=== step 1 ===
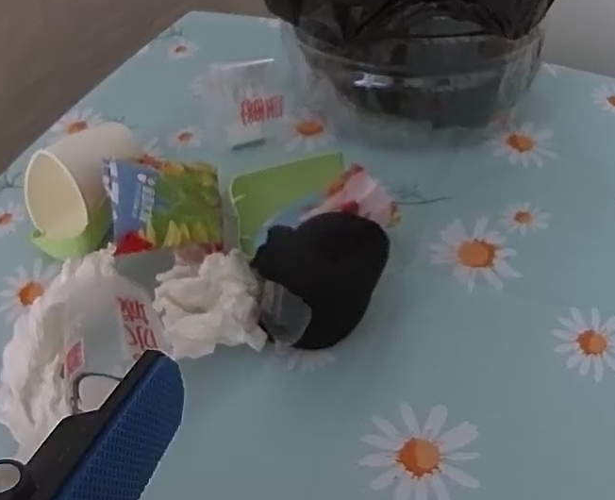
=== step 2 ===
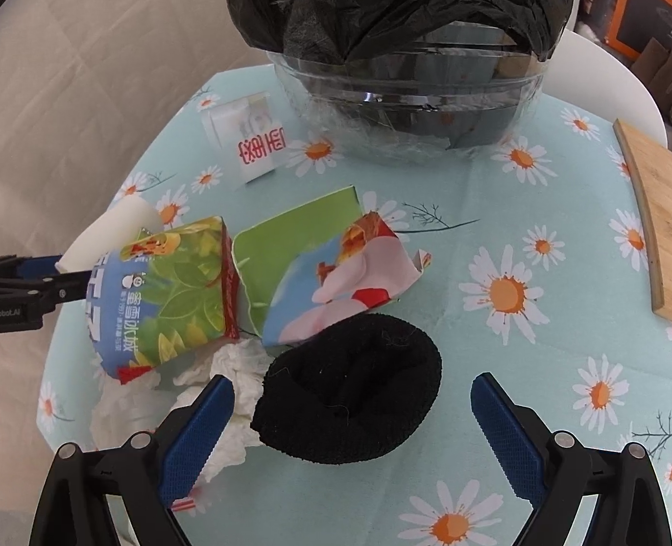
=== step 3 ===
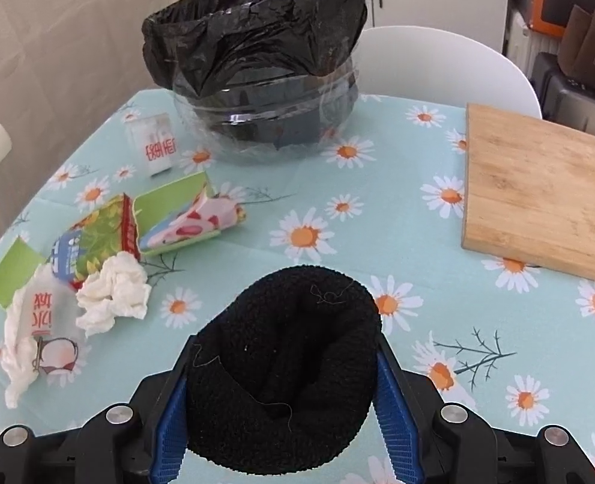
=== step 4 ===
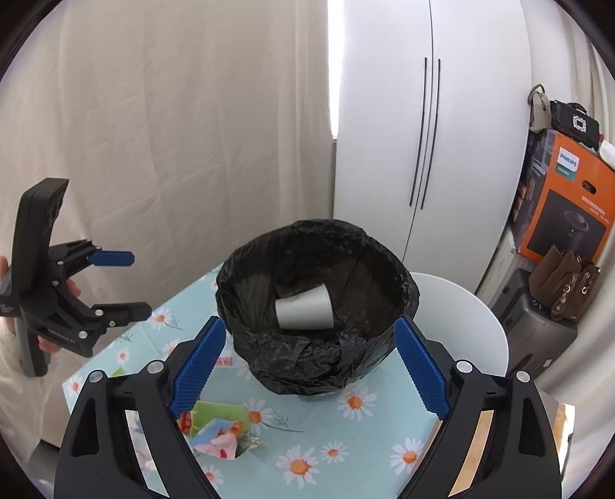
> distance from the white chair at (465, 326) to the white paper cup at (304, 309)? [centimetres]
32.9 centimeters
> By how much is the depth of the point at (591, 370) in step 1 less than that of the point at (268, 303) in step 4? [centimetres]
8.1 centimeters
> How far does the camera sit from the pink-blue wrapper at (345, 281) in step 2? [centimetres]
14.7 centimeters
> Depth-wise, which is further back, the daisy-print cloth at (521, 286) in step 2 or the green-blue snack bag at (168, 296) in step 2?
The daisy-print cloth
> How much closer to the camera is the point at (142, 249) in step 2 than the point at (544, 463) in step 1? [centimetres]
12.6 centimeters
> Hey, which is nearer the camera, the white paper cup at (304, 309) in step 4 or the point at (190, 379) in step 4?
The point at (190, 379) in step 4
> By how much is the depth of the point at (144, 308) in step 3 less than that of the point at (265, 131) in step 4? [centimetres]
49.7 centimeters
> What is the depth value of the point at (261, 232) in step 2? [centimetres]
18.0 centimeters
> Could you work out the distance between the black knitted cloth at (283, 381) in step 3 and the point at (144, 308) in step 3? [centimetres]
24.6 centimeters
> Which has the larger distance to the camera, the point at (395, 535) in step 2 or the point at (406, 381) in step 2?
The point at (395, 535) in step 2
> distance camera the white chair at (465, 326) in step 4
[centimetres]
38.2 centimeters
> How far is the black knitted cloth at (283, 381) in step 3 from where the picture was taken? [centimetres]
9.8 centimeters
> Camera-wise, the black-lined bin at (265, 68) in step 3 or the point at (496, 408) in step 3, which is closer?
The point at (496, 408) in step 3
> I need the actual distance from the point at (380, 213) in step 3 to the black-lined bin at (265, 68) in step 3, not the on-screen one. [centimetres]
17.6 centimeters
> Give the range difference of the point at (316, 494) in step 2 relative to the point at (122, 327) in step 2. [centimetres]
2.1 centimeters
